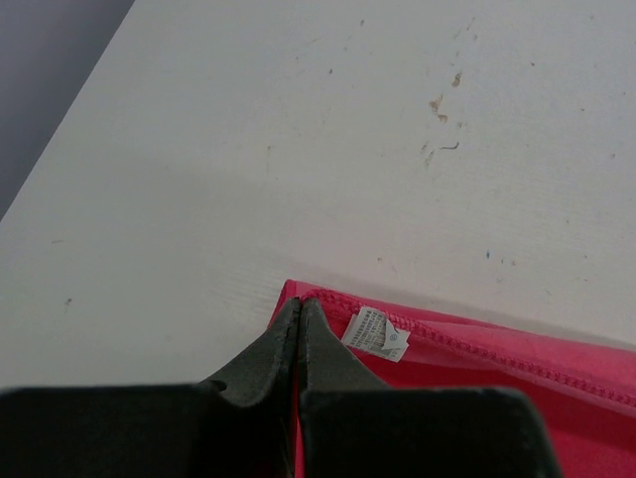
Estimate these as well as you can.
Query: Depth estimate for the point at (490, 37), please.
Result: Maybe 13.5 in.
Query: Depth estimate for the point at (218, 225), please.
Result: Maybe 11.5 in.
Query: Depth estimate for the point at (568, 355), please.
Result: Maybe 9.8 in.
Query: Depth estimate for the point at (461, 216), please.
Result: Maybe 11.3 in.
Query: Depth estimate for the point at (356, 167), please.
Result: Maybe 12.0 in.
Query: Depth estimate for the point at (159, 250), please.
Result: Maybe 11.3 in.
